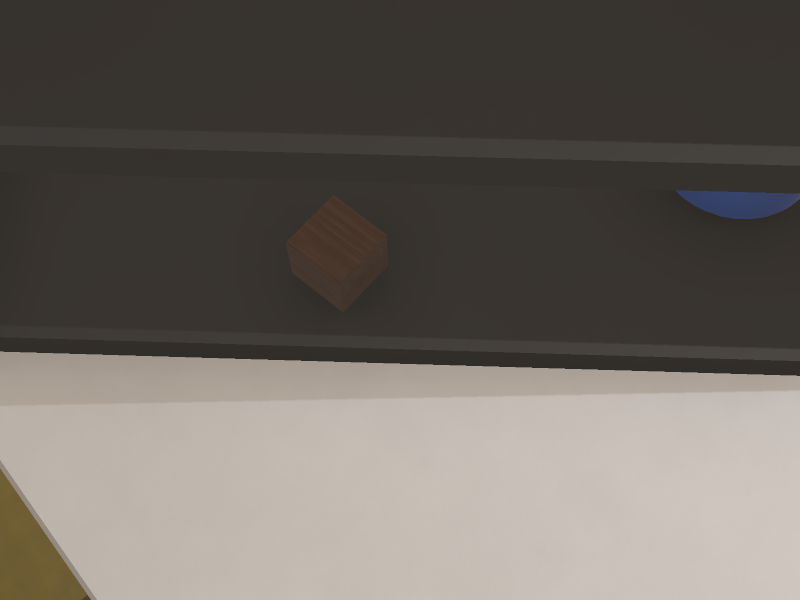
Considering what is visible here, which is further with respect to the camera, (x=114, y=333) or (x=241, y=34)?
(x=114, y=333)

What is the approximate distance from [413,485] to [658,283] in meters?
0.133

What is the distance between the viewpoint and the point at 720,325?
0.486 metres

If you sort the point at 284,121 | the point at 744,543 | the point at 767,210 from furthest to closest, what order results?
1. the point at 767,210
2. the point at 744,543
3. the point at 284,121

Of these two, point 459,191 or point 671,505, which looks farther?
point 459,191

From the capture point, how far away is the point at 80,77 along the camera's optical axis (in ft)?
1.185

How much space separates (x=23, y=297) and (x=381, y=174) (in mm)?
207

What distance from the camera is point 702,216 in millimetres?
507

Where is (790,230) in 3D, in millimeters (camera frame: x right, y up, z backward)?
(167, 30, -504)

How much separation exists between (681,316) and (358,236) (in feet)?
0.452

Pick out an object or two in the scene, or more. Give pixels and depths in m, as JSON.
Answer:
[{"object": "block", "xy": [338, 253], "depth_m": 0.469}]

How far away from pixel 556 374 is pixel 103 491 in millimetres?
191

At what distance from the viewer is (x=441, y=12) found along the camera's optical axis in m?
0.371

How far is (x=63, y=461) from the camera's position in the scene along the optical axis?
0.480m

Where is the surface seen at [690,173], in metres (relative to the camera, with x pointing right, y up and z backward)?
(0.087, 0.038, -0.352)

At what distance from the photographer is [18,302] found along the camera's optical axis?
1.617ft

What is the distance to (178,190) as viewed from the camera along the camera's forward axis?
51.5 cm

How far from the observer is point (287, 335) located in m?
0.485
